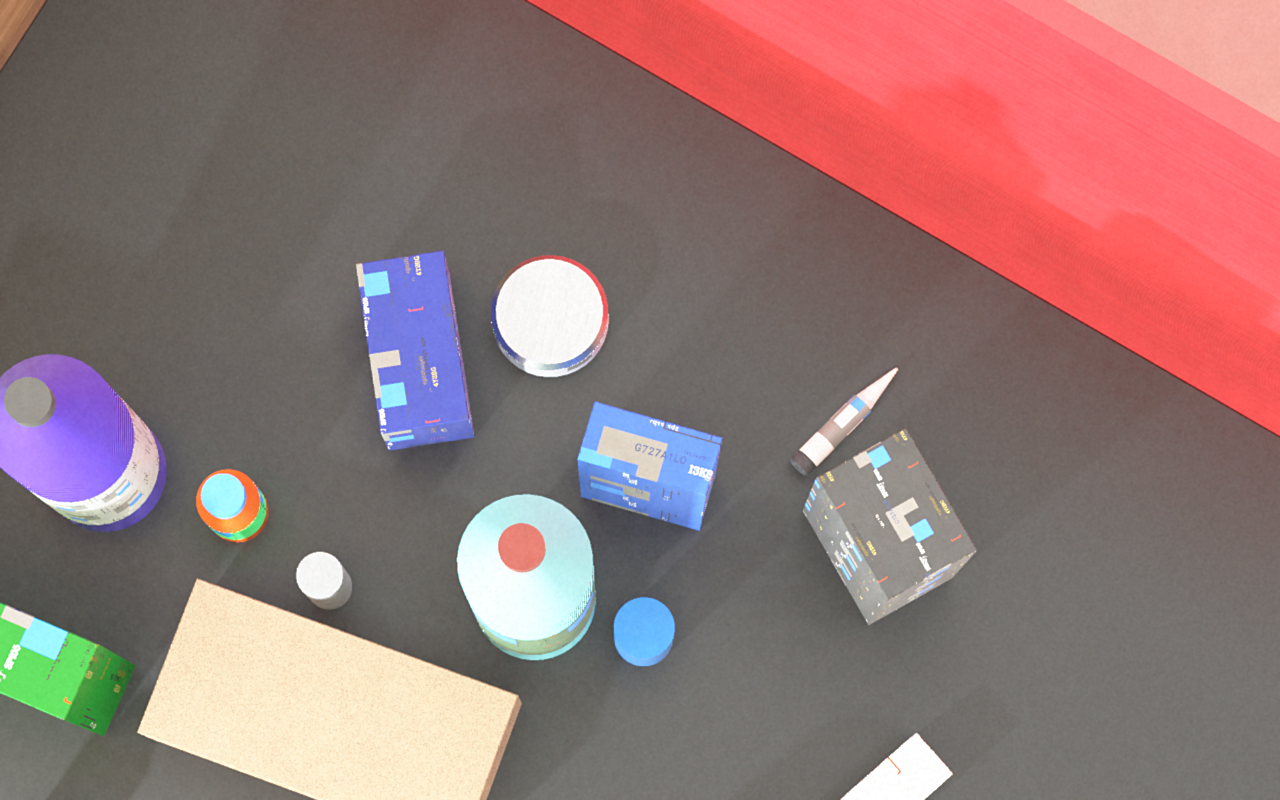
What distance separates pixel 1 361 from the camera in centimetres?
234.5

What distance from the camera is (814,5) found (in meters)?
2.283

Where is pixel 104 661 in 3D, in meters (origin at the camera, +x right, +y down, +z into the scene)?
(-0.365, 0.178, 2.188)

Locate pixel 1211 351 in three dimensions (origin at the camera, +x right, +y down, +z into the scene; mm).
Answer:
(452, -38, 2538)

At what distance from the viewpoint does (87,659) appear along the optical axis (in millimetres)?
2143

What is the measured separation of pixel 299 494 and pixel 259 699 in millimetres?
176

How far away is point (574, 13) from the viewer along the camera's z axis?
2671 millimetres

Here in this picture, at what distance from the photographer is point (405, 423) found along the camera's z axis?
2257 mm

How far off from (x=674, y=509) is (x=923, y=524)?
0.193 meters

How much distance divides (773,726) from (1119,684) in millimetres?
251

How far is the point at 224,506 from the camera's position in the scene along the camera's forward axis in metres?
2.237

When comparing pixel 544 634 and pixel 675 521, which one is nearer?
pixel 544 634

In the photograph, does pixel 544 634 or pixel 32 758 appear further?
pixel 32 758

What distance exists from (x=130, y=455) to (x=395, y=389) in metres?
0.199

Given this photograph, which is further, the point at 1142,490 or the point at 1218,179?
the point at 1142,490

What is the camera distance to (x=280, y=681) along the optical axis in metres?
2.226

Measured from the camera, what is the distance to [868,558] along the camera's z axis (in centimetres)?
215.4
